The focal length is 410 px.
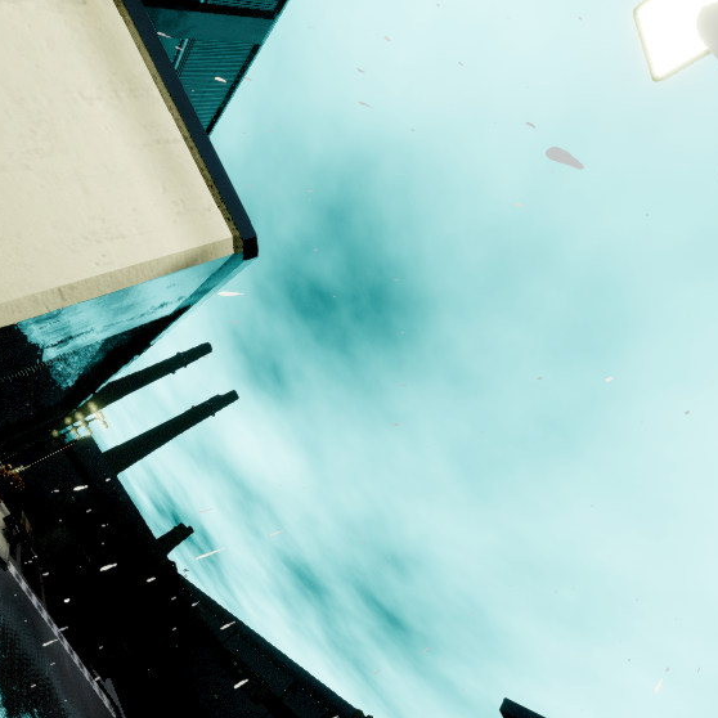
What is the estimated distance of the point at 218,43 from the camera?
1300cm

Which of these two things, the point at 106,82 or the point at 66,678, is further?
the point at 66,678

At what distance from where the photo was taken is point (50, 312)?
123 cm

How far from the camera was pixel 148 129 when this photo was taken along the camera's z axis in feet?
4.85

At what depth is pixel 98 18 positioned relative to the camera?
1.44 metres

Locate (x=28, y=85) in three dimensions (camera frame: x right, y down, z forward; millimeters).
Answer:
(-1008, -829, 1262)

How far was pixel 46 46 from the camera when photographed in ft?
4.32

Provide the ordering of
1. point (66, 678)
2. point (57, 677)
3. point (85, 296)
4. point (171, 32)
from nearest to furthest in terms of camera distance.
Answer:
1. point (85, 296)
2. point (171, 32)
3. point (57, 677)
4. point (66, 678)

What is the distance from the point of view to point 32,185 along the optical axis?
47.9 inches

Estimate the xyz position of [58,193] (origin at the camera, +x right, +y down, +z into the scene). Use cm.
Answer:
(-92, -50, 126)

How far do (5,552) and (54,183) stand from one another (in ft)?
127

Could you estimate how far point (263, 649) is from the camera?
3355 centimetres

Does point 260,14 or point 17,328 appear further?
point 260,14

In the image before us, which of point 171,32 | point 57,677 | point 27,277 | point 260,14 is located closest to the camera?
point 27,277

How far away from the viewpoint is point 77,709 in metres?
21.1

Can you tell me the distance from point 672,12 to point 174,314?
5.13m

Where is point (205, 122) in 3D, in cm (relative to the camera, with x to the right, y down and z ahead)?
(-618, -937, 1675)

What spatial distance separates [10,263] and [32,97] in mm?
540

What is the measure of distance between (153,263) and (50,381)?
13.2 feet

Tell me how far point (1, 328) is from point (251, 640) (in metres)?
43.3

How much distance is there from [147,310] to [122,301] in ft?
1.33

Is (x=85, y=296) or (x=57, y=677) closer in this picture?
(x=85, y=296)

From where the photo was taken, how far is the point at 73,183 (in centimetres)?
129
